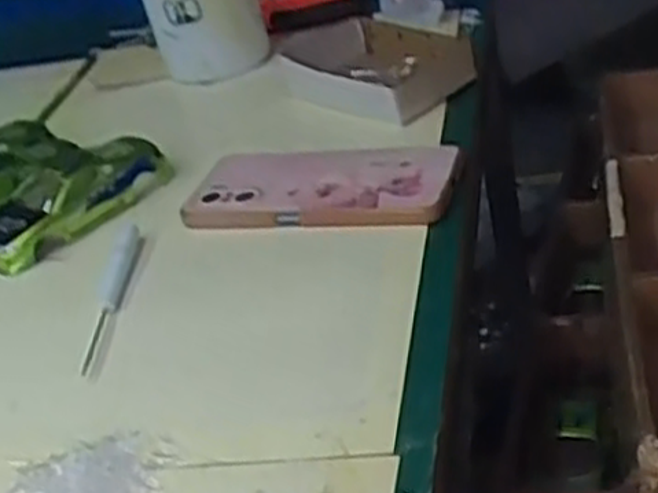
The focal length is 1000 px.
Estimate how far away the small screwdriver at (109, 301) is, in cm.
54.0
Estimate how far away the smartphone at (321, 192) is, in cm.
59.5
